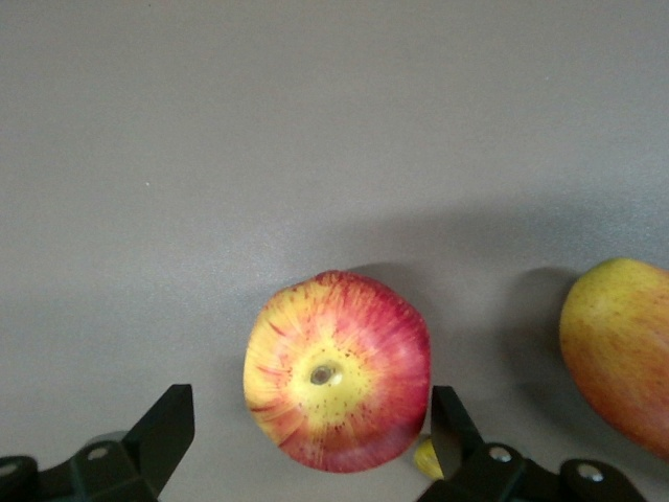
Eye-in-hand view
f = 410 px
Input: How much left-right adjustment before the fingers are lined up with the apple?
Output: 1.0 centimeters right
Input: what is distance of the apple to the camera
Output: around 13.1 centimeters
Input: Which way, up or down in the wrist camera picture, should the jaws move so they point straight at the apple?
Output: up
